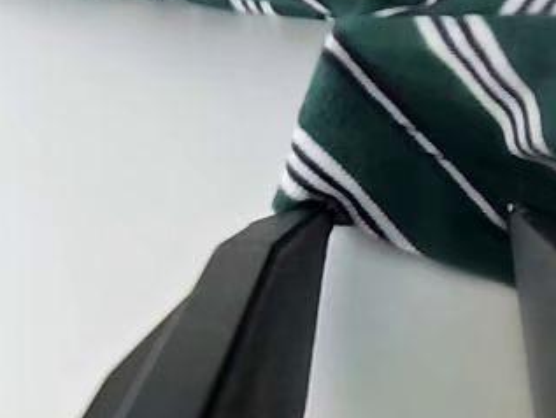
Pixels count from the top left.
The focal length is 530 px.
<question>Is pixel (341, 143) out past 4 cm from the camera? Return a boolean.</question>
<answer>True</answer>
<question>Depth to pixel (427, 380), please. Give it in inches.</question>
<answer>3.7 in</answer>
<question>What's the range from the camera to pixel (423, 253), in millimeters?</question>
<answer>97 mm</answer>
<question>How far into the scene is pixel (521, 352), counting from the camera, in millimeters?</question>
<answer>90 mm</answer>
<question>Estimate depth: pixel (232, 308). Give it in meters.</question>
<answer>0.069 m</answer>
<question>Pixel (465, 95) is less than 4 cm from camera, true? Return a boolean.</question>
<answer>False</answer>
